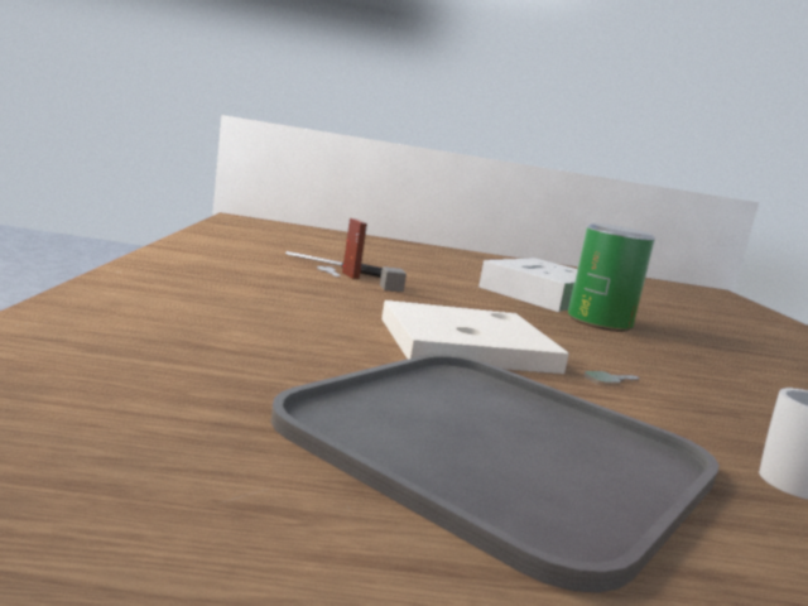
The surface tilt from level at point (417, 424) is 0°.
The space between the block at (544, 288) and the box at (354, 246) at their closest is 167 millimetres.
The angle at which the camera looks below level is 13°.
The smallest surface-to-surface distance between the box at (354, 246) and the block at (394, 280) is 30 millimetres.
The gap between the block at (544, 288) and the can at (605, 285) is 12 millimetres.
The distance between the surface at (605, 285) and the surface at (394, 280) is 230 millimetres.
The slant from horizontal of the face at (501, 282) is 90°.
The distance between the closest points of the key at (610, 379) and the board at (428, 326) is 17 millimetres.
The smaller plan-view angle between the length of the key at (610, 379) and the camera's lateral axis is 22°.
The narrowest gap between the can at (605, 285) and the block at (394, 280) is 190 millimetres.
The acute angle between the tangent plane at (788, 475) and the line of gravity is 4°.
